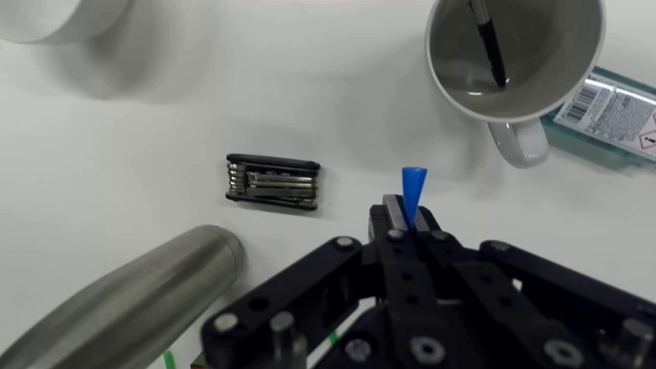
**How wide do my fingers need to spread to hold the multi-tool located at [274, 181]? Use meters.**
approx. 0.044 m

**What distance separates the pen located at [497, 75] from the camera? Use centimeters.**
approx. 26.2 cm

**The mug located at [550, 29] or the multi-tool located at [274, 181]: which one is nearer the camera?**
the mug

